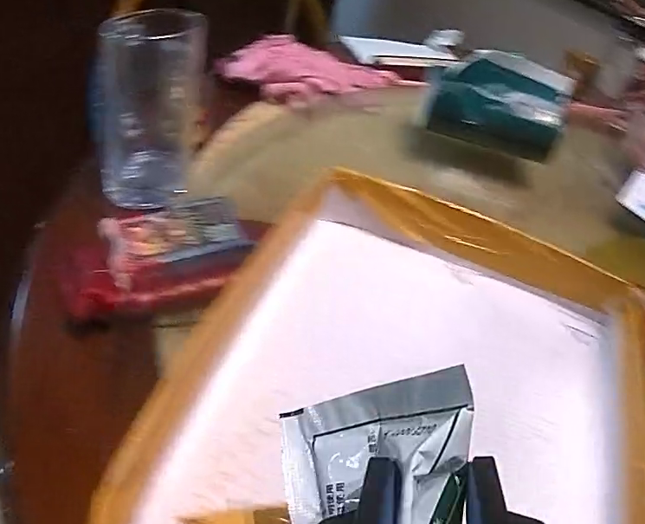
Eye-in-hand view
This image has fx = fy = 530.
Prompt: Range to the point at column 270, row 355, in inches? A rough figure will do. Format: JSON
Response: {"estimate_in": 11}

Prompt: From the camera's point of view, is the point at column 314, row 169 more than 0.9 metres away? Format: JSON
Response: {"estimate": false}

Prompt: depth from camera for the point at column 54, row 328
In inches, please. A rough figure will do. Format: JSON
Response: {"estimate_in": 12}

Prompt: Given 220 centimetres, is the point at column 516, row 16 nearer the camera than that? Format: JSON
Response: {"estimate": true}

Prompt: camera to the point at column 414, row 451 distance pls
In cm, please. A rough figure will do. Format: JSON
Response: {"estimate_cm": 13}

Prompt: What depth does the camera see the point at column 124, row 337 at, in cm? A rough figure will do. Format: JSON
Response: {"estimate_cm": 32}

